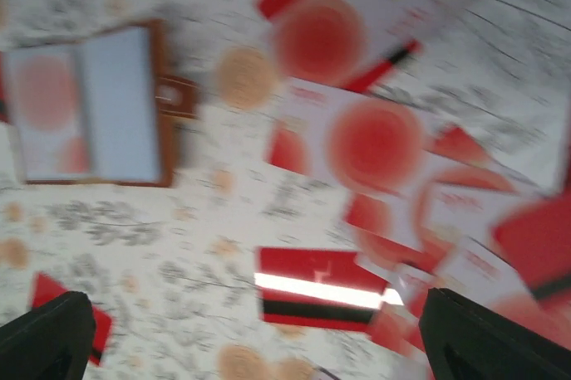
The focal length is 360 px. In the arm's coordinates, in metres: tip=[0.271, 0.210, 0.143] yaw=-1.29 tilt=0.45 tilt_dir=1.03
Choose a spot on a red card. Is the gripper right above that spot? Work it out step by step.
Red card: pixel (321, 293)
Going straight down, the gripper lands at: (330, 215)
Error right in the image ≈ -0.005 m
Error up in the image ≈ -0.051 m
Image right, in the arm's axes = (cos(yaw), sin(yaw)) = (cos(-1.29), sin(-1.29)) = (0.277, -0.961)
Image up, in the arm's axes = (-sin(yaw), cos(yaw)) = (0.961, 0.277)
Move = error right × image right + error up × image up = -0.005 × (0.277, -0.961) + (-0.051) × (0.961, 0.277) = (-0.050, -0.009) m
New position = tip + move = (0.271, 0.210) + (-0.050, -0.009) = (0.221, 0.201) m
Distance to move = √((-0.050)² + (-0.009)²) = 0.051 m
Lined up (within 0.02 m)? 0.051 ≥ 0.02, so no
